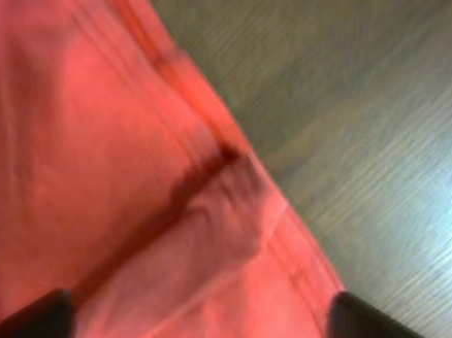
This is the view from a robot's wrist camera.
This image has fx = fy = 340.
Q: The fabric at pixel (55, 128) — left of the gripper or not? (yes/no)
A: Yes.
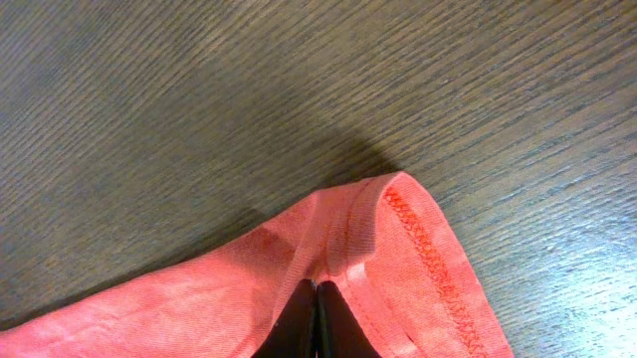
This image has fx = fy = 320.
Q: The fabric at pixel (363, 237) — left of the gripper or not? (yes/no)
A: No.
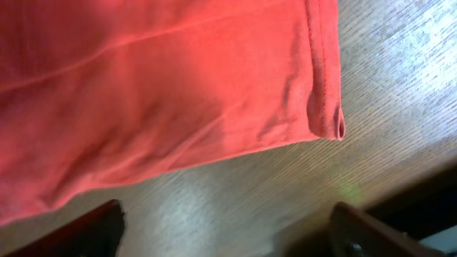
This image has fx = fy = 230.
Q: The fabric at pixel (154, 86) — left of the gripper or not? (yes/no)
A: Yes.
